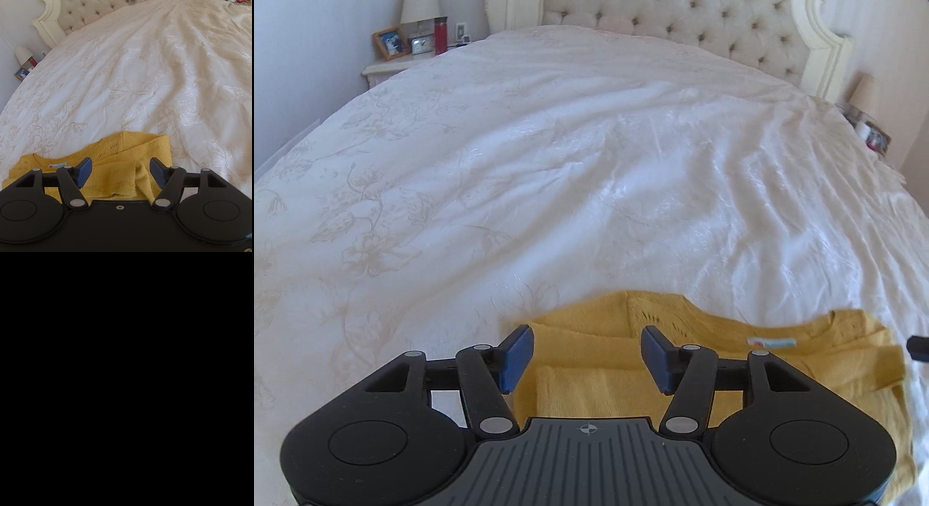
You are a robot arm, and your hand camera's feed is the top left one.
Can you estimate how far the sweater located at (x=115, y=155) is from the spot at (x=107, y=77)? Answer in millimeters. 255 mm
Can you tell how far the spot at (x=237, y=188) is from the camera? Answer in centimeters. 12.7 cm
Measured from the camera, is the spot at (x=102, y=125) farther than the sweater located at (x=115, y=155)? yes
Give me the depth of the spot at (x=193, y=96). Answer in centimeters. 23.8 cm
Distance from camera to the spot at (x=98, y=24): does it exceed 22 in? yes
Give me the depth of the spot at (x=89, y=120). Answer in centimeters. 30.3 cm
